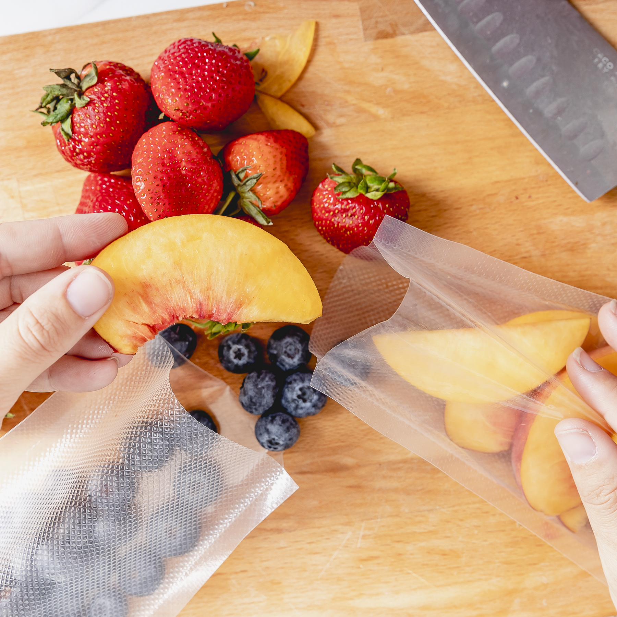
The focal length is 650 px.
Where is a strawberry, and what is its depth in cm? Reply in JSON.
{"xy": [97, 115], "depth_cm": 22.3}
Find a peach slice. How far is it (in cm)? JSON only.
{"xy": [200, 279], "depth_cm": 19.8}
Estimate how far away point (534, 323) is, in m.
0.230
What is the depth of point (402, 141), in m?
0.259
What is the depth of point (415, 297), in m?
0.228
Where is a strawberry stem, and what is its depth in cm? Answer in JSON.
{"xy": [65, 97], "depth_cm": 22.6}
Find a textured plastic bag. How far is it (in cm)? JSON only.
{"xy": [421, 414], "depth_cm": 23.5}
